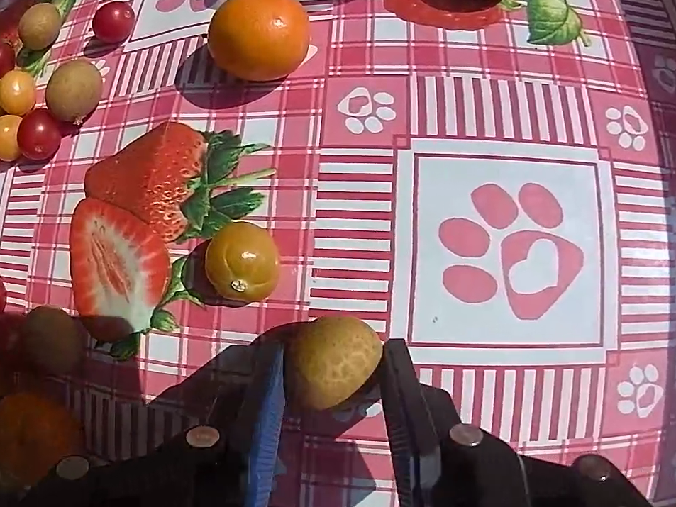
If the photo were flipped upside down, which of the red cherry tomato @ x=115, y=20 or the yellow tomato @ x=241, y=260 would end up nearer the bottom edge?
the red cherry tomato
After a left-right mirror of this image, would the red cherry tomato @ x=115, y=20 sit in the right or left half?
right
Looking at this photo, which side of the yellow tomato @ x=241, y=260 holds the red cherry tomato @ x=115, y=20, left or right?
left
